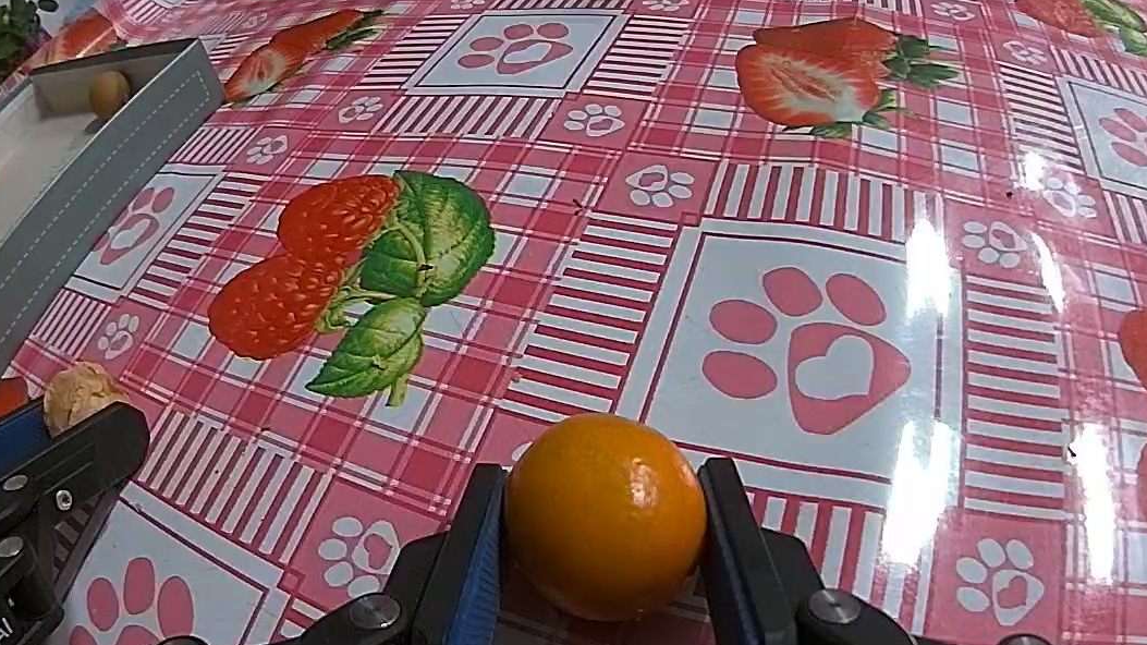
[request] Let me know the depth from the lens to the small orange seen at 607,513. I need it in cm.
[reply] 10 cm
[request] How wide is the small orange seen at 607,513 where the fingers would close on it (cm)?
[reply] 3 cm
